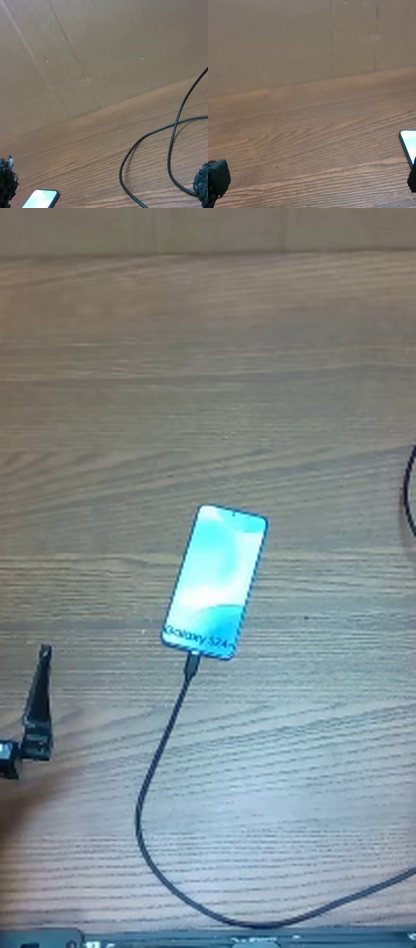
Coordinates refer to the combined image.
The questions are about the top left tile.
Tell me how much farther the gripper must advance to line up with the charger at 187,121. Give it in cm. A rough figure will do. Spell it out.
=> Twenty-nine centimetres.
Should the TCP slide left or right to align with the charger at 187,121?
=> Right.
